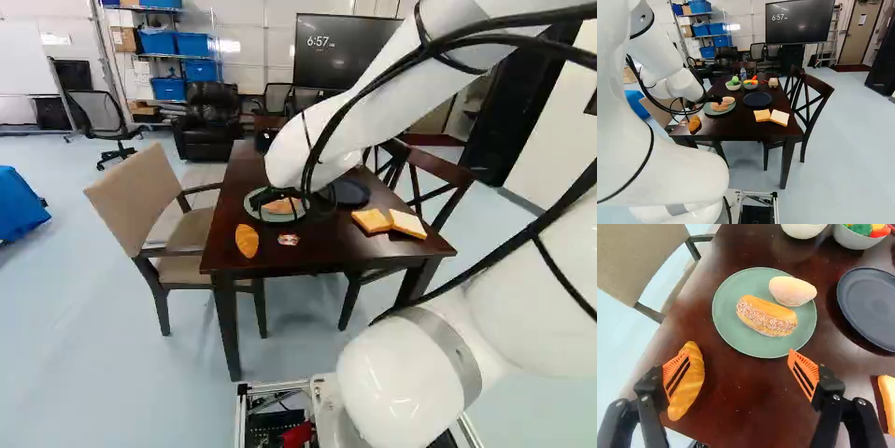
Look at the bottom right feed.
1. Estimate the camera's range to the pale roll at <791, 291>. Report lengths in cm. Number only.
28.7
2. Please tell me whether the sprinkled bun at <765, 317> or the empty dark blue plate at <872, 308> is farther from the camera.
empty dark blue plate
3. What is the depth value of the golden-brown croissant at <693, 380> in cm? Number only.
22.9
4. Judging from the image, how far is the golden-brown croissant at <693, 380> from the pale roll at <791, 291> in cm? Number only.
28.1
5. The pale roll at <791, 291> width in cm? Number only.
6.8
